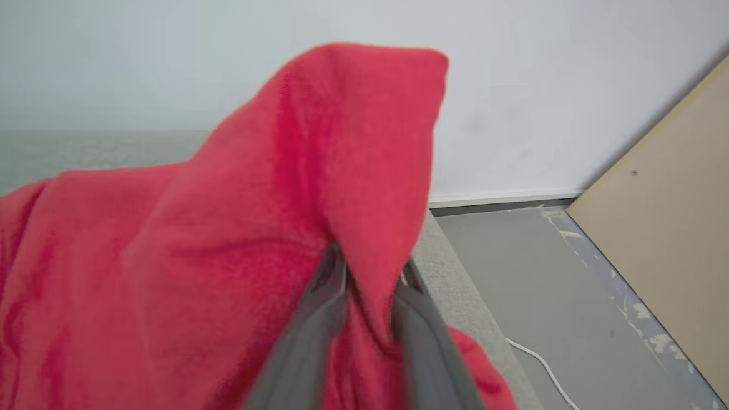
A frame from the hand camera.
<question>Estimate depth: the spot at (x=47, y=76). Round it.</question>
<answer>0.30 meters</answer>
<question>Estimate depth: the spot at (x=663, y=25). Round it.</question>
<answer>0.51 meters</answer>
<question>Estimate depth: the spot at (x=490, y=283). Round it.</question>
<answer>0.68 meters</answer>
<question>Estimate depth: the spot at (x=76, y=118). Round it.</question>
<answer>0.34 meters</answer>
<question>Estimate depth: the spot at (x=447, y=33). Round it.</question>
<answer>0.41 meters</answer>
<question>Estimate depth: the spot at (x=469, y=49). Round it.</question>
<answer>0.44 meters</answer>
